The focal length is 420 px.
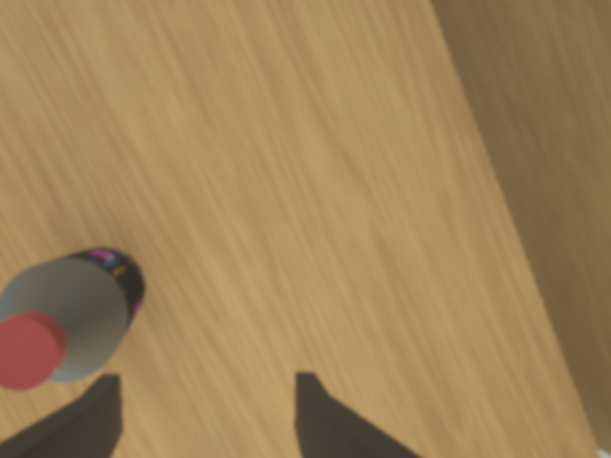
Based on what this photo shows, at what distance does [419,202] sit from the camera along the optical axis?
38.3cm

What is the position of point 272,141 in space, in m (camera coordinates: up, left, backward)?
(0.069, 0.030, -0.346)

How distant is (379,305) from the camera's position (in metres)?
0.375

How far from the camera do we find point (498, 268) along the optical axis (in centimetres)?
40.5

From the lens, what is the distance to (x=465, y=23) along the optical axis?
23.39 inches

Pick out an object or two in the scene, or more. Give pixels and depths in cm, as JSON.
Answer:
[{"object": "bottle", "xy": [71, 310], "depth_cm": 17.6}]

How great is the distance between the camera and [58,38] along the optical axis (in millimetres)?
299

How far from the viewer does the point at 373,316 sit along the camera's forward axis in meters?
0.374

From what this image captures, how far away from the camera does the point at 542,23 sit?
1.658ft

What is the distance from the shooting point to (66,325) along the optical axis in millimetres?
170

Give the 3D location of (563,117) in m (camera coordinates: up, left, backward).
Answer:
(0.120, -0.281, -0.530)
